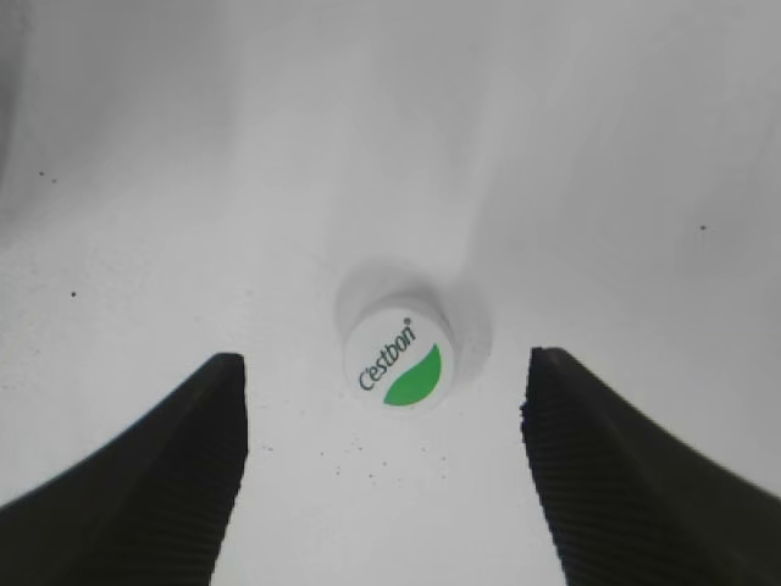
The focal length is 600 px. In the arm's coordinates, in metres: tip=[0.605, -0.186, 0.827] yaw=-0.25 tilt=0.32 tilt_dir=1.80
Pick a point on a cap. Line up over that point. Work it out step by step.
Cap: pixel (400, 355)
Spot straight below the gripper: (404, 353)
Gap right in the picture ≈ -0.001 m
Gap up in the picture ≈ -0.001 m
Picture right, in the arm's axes = (cos(yaw), sin(yaw)) = (cos(-0.25), sin(-0.25)) = (0.969, -0.247)
Picture up, in the arm's axes = (-sin(yaw), cos(yaw)) = (0.247, 0.969)
Move = gap right · picture right + gap up · picture up = -0.001 · (0.969, -0.247) + (-0.001) · (0.247, 0.969) = (-0.001, -0.001) m
Target = tip + move = (0.605, -0.186) + (-0.001, -0.001) = (0.604, -0.187) m
Distance to move = √((-0.001)² + (-0.001)²) = 0.001 m
Already lined up (within 0.02 m)? 0.001 < 0.02, so yes
